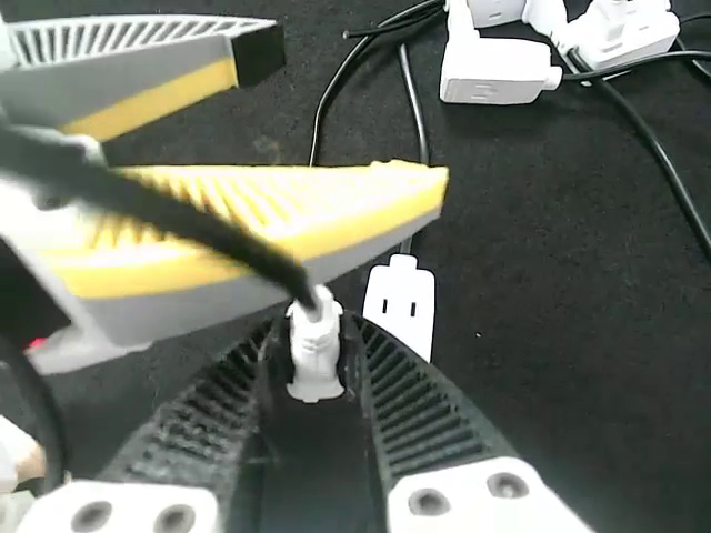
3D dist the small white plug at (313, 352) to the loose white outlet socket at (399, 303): 10.0 centimetres.
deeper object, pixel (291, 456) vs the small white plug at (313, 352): Pixel (291, 456).
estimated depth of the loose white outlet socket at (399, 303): 21.7 centimetres.
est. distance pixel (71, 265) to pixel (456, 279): 18.3 centimetres.
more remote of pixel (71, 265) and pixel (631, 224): Pixel (631, 224).
